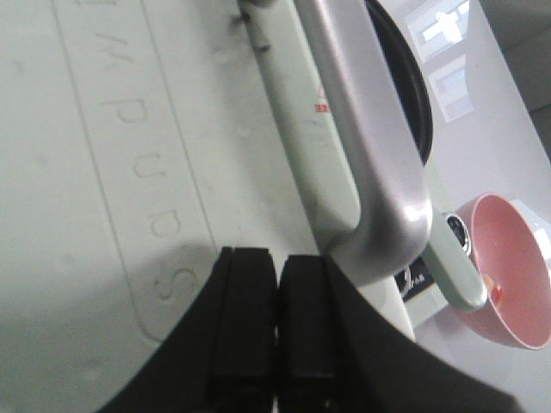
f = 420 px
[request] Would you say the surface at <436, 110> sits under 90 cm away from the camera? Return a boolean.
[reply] True
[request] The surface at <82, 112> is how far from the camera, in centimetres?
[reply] 13.1 cm
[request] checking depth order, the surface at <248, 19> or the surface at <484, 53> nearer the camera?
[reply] The surface at <248, 19>
